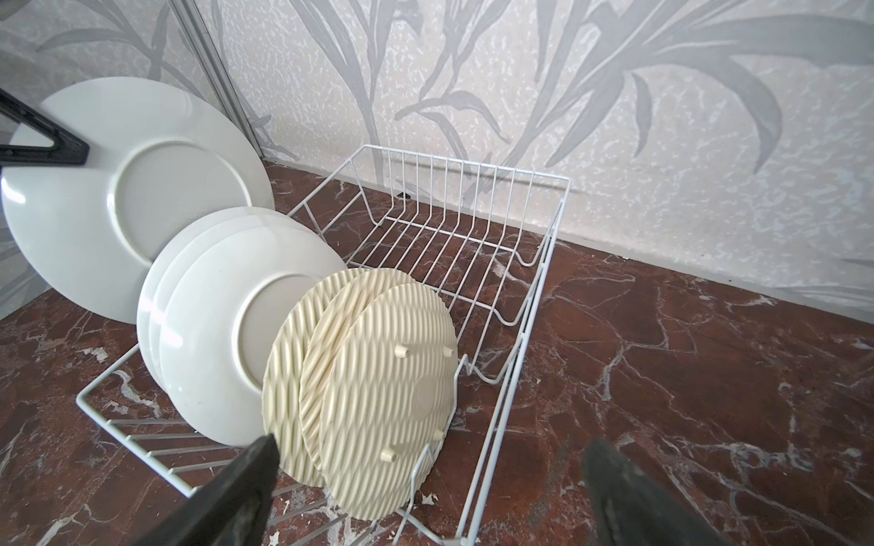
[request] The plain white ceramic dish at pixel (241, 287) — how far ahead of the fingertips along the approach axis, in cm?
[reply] 17 cm.
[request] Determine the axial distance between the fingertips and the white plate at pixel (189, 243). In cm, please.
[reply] 18 cm.
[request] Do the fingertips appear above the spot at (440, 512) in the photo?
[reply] Yes.
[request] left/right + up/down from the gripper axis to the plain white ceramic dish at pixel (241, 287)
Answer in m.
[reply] 0.16 m left / 0.04 m down.
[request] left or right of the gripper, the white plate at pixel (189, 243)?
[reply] Left.
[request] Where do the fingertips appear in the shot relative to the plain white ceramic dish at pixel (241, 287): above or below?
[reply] Below.
